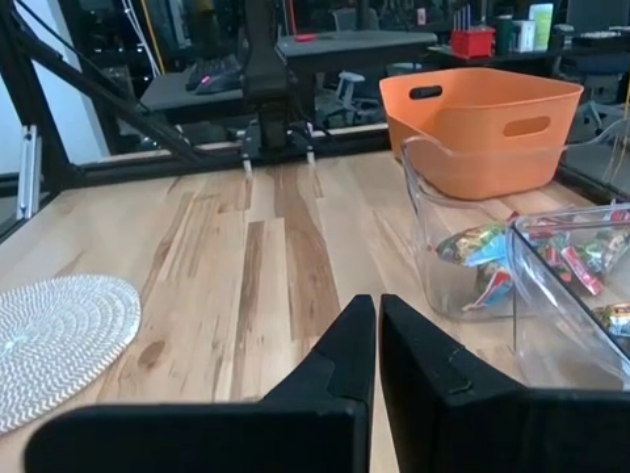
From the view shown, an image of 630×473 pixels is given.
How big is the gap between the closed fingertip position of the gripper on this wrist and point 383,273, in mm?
297

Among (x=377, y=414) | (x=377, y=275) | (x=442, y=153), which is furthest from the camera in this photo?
(x=442, y=153)

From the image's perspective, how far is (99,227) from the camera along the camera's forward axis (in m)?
0.576

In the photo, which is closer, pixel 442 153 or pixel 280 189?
pixel 442 153

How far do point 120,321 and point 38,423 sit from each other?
0.099 meters

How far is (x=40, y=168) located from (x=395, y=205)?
1.813 feet

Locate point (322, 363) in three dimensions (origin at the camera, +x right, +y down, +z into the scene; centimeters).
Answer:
(0.1, 2.0, 6.9)

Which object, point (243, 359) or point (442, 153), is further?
point (442, 153)

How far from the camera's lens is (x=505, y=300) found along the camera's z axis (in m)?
0.332

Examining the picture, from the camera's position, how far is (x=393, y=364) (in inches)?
3.25

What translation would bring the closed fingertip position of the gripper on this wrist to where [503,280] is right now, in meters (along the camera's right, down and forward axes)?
(0.134, 0.016, 0.221)

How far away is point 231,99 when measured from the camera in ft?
3.631

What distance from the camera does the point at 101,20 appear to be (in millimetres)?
3268

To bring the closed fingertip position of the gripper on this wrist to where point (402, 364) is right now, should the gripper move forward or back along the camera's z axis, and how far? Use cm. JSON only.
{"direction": "back", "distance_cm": 3.2}

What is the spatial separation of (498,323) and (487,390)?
296mm

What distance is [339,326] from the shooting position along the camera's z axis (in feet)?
0.272

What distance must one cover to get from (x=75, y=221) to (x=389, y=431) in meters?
0.533

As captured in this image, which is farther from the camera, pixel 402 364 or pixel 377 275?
pixel 377 275

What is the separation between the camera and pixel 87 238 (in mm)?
551

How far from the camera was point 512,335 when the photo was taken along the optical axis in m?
0.313

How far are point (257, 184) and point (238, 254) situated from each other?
0.693 ft

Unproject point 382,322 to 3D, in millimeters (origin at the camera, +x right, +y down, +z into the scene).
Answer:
(15, 18, 90)

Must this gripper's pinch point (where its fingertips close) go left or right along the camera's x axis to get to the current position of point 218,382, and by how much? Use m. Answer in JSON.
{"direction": "left", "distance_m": 0.083}

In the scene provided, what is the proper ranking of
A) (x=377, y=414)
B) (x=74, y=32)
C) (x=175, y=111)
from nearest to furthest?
(x=377, y=414) → (x=175, y=111) → (x=74, y=32)

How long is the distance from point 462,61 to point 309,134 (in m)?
2.015

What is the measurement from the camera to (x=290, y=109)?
71.1 centimetres

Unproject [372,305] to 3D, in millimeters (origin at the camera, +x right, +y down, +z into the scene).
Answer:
(13, 16, 98)
